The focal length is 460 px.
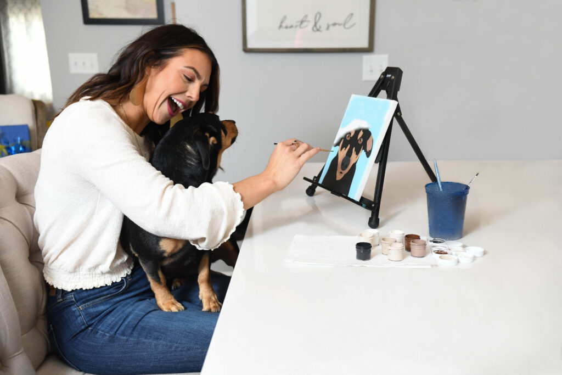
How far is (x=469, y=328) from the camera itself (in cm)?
70

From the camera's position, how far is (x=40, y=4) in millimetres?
3100

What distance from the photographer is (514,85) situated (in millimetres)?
2457

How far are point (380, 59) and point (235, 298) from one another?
191 cm

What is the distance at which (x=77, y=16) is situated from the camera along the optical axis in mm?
2951

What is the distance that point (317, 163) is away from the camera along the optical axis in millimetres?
1948

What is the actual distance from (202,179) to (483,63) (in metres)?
1.89

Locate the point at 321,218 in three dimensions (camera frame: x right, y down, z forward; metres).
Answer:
(0.11, 0.08, 1.27)

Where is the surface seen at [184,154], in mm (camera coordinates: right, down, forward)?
(-235, -81, 1127)

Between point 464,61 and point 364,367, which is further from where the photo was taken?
point 464,61

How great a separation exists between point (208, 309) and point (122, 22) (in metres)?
2.41

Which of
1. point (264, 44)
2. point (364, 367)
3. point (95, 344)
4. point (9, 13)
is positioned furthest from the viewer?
point (9, 13)

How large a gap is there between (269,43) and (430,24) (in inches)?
32.5

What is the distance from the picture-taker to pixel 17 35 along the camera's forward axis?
348 cm

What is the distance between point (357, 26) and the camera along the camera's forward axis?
92.5 inches

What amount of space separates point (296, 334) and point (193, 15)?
6.69 ft

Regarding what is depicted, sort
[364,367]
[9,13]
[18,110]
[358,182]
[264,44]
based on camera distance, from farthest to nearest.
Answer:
[9,13] > [18,110] > [264,44] > [358,182] > [364,367]

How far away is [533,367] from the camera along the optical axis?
61 centimetres

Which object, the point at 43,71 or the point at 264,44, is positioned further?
the point at 43,71

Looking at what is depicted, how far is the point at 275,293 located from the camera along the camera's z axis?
0.82 m

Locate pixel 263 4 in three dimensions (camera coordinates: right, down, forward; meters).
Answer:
(-0.09, -0.91, 2.31)

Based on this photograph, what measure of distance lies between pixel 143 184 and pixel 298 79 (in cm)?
164
